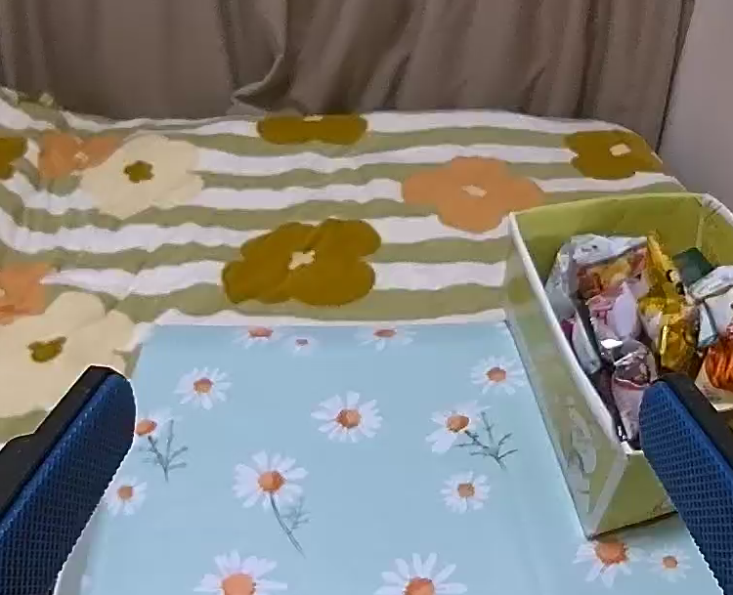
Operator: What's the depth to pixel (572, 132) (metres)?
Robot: 1.431
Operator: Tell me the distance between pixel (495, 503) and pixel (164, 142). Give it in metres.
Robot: 1.171
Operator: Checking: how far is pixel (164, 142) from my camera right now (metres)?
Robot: 1.335
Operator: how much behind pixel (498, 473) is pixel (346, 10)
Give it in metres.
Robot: 0.888
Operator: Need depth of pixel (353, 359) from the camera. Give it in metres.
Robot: 0.607
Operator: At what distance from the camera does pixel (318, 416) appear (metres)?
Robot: 0.547
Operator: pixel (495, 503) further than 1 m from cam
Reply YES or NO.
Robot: NO
